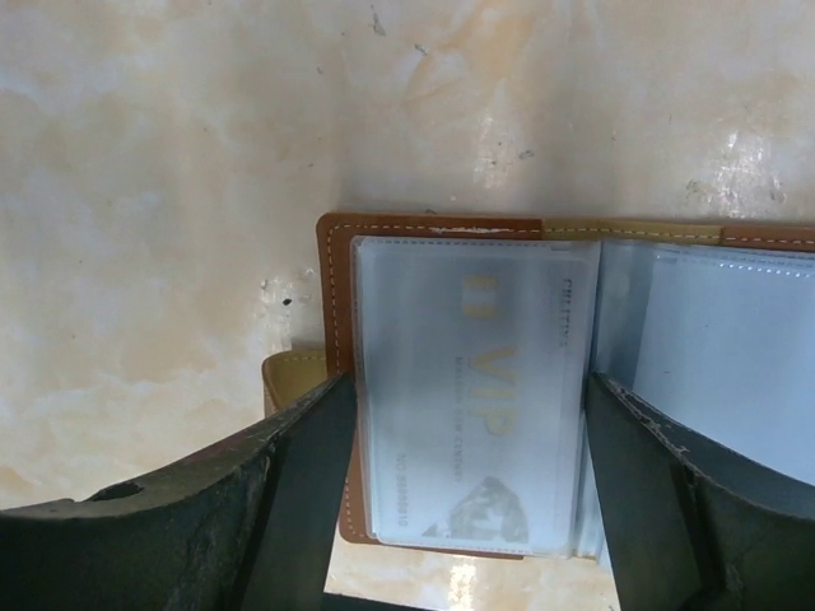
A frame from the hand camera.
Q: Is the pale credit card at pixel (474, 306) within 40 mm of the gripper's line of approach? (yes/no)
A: Yes
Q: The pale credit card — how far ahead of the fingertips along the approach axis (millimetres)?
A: 11 mm
